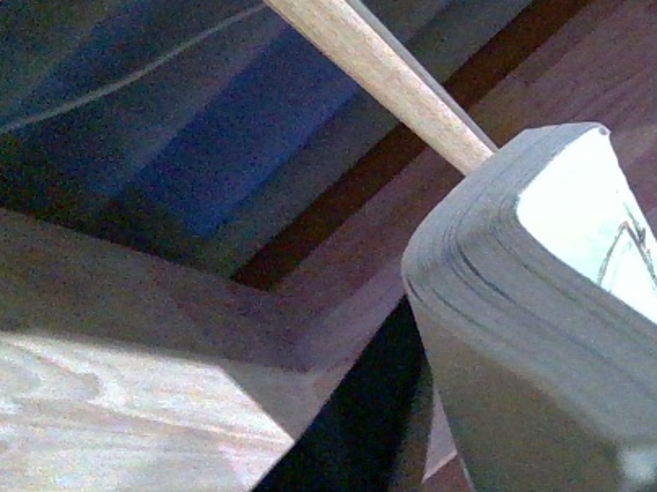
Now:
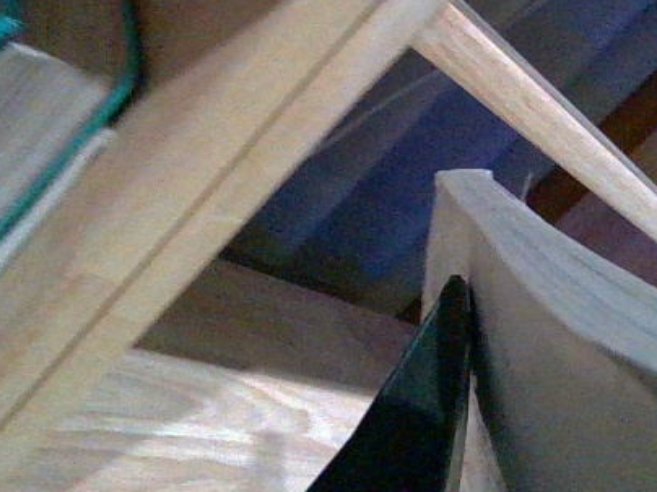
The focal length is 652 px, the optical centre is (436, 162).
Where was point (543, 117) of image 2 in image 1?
[318, 6]
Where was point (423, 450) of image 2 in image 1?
on the gripper
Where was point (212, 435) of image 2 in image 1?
out of view
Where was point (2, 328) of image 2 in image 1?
out of view
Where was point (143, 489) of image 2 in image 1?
out of view
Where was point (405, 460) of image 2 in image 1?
on the gripper
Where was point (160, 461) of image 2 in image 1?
out of view
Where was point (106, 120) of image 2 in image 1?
out of view
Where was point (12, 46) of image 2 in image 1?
out of view
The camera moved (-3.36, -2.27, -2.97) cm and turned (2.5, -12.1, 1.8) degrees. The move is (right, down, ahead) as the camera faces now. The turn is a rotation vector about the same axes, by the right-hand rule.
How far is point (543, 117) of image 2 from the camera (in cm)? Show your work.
In image 1: (318, 6)
Lens distortion: small
With the camera's turn undone = (318, 6) rotated by (-2.5, 12.1, -1.8) degrees = (453, 40)
Parallax in x = 453 - 543 = -90 px
Pixels from centre = 453 - 436 = 17 px
Depth = (focal length * move right - pixels from centre * move ahead) / parallax = (652 * (-3.36) - 17 * (-2.97)) / (-90) = (-2190.72 - (-50.49)) / (-90) = -2140.23 / (-90) = 23.8 cm
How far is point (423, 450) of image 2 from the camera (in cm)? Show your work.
In image 1: it moves with the camera, so can't triangulate
Depth by eye ~ 6.4 cm
